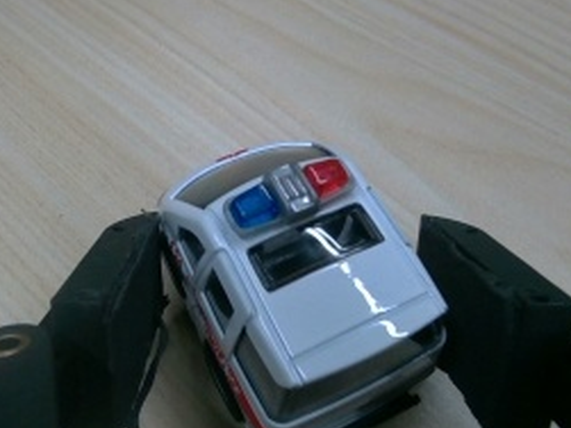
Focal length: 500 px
Of point (328,208) and point (369,124), the shallower in depth is point (328,208).
The straight-line distance between point (169,108) and the white toy police car seen at (312,297) is nine centimetres.
The distance between the lens and the white toy police car seen at (312,297) is eight centimetres.
Between point (203,369) and point (453,55), the one that comes first in depth is point (203,369).
Measured from the camera, point (169,108) is fourteen centimetres away.
Seen from the camera, point (462,335) lies at a depth of eight centimetres.
The picture puts point (515,413) at a depth of seven centimetres.
